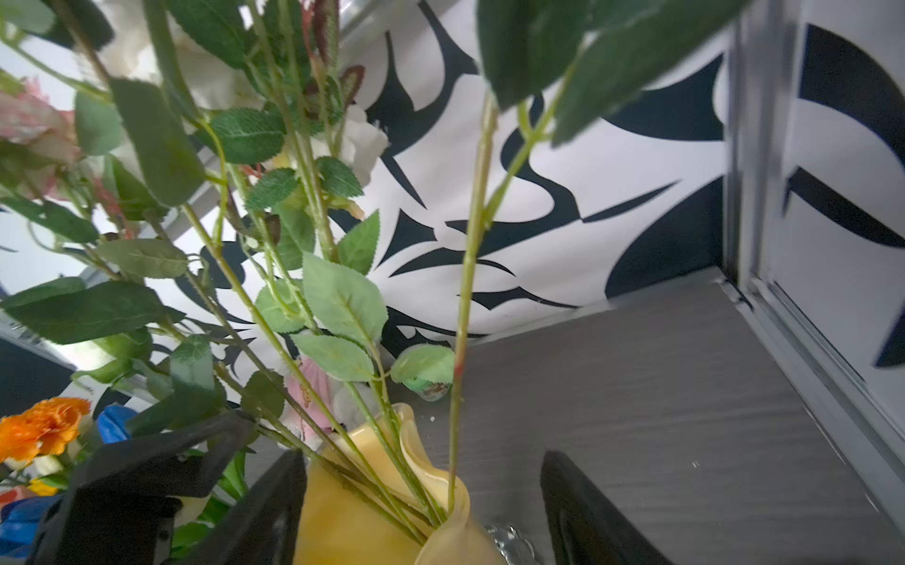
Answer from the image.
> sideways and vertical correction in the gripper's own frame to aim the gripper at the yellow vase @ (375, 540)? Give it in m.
Move the gripper 0.046 m to the left and 0.176 m down.
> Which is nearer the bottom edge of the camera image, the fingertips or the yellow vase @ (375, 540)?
The yellow vase @ (375, 540) is closer to the bottom edge than the fingertips.
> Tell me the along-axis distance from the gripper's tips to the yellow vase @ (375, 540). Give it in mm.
Around 68 mm to go.
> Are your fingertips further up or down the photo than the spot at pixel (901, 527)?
In the photo, the fingertips appear further up.
